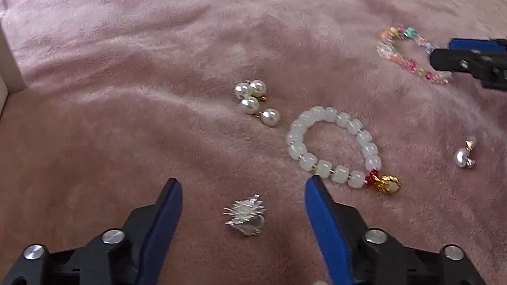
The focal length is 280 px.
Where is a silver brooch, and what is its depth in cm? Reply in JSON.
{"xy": [245, 215], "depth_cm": 13.2}
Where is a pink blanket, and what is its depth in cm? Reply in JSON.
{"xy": [192, 4], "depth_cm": 26.9}
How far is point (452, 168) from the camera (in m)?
0.151
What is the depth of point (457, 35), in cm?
22.5
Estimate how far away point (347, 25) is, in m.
0.249
